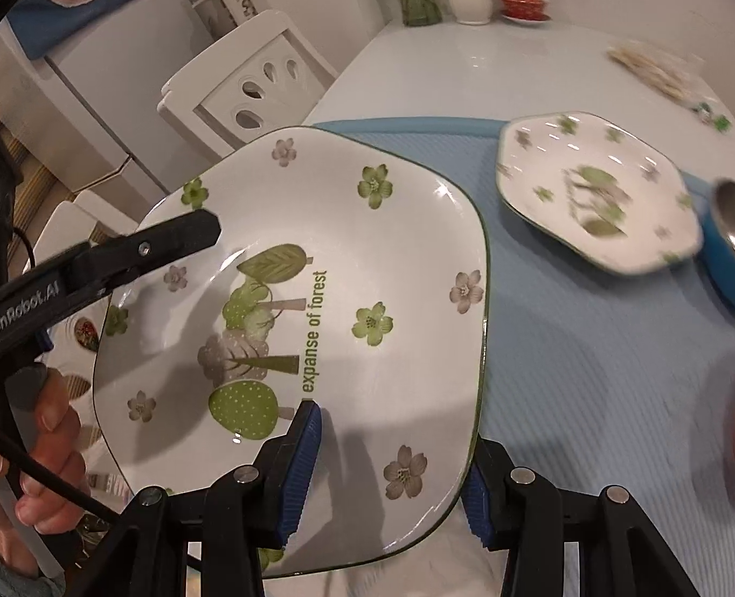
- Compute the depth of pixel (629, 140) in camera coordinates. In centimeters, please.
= 21.6
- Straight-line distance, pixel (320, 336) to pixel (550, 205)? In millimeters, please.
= 213
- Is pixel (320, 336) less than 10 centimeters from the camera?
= no
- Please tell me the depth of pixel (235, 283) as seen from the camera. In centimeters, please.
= 15.9
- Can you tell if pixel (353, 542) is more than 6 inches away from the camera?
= no
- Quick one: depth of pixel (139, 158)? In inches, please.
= 26.8
